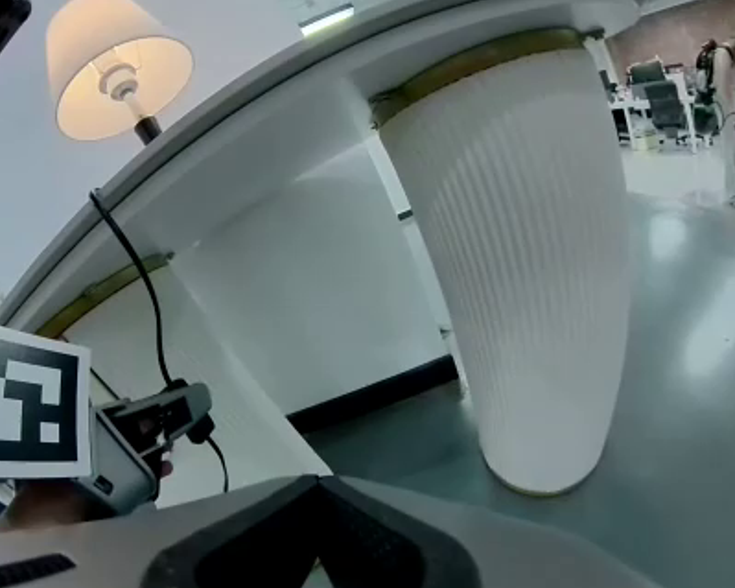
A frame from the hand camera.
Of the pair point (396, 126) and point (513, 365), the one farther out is point (513, 365).
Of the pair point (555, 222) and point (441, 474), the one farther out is point (441, 474).
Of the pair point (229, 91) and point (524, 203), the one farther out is point (524, 203).
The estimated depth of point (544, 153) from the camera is 233 mm.
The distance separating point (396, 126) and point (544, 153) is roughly 148 mm.
